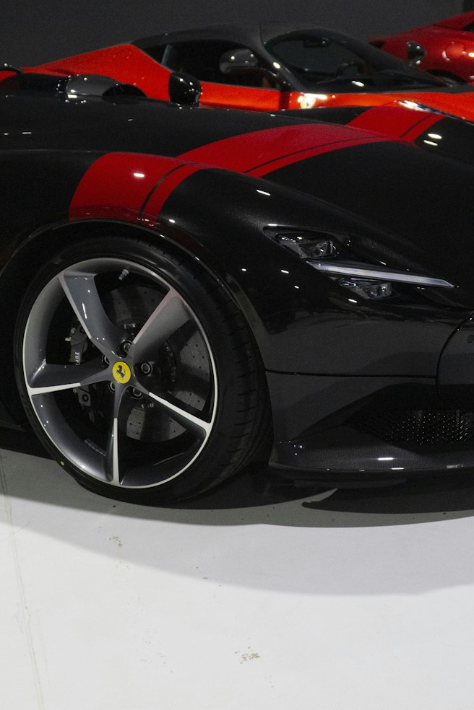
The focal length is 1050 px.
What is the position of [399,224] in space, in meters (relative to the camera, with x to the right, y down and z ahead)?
(0.33, -0.26, 2.08)

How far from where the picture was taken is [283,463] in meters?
1.95

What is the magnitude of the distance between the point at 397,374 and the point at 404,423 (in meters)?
0.11

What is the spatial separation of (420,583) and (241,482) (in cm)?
48

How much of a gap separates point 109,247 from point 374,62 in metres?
3.37

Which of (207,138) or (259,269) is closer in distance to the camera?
(259,269)

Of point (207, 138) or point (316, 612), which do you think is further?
point (207, 138)

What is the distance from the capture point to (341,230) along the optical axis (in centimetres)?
197

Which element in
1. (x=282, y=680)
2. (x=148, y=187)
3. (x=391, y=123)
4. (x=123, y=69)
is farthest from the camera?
(x=123, y=69)

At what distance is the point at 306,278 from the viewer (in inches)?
74.5

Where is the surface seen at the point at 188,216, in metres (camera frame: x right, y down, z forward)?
(-0.09, -0.26, 1.94)

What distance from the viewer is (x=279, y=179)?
2.15m

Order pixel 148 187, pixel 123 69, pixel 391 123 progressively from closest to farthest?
pixel 148 187, pixel 391 123, pixel 123 69

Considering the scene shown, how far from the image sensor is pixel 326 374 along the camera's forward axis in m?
1.91

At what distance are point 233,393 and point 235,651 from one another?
18.1 inches

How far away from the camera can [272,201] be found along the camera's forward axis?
200 centimetres

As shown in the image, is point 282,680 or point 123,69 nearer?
point 282,680

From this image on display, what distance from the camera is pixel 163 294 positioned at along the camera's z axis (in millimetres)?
2072

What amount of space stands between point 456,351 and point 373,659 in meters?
0.56

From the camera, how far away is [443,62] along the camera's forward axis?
22.1 feet

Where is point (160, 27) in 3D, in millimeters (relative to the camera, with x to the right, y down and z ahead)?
(-740, -3150, 9975)

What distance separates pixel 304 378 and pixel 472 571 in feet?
1.52

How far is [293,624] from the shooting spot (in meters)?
1.79
